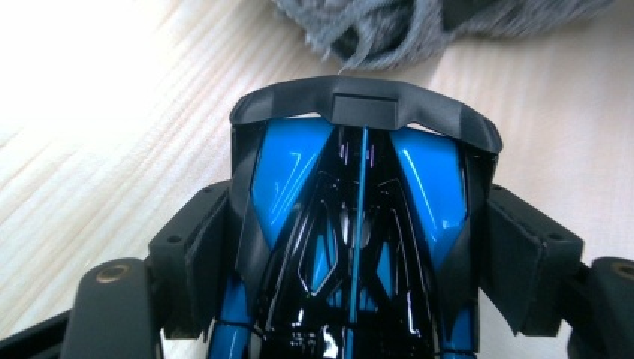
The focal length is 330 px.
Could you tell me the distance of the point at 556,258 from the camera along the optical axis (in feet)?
0.190

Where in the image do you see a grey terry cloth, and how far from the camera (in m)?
(388, 29), 0.112 m

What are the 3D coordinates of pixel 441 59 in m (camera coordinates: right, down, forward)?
(0.055, -0.053, 0.143)

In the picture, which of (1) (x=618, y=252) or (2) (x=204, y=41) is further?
(2) (x=204, y=41)

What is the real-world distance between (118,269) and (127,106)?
3.48 inches

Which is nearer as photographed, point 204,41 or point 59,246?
point 59,246

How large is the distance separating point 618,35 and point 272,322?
196 mm

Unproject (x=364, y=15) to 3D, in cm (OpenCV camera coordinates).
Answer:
(1.5, -5.4, 10.5)

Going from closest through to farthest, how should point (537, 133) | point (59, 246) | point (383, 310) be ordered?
point (383, 310) < point (59, 246) < point (537, 133)

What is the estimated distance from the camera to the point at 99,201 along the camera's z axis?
0.377 feet

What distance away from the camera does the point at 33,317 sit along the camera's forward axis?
0.100 meters

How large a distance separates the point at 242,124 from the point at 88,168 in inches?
3.16

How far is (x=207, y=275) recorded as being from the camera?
72 mm

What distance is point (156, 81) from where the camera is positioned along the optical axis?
5.32 inches

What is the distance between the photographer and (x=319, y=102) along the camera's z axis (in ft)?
0.250

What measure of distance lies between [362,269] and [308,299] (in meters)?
0.014

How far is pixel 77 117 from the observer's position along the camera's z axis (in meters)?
0.128

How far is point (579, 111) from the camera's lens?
13.4cm
